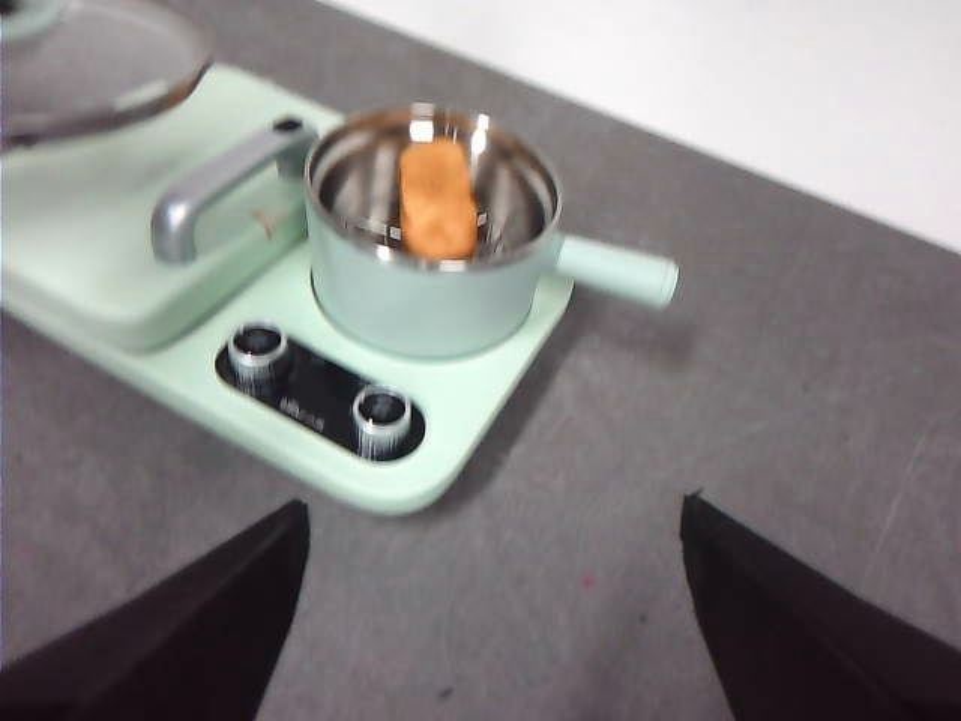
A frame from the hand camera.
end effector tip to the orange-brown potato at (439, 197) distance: 32 centimetres
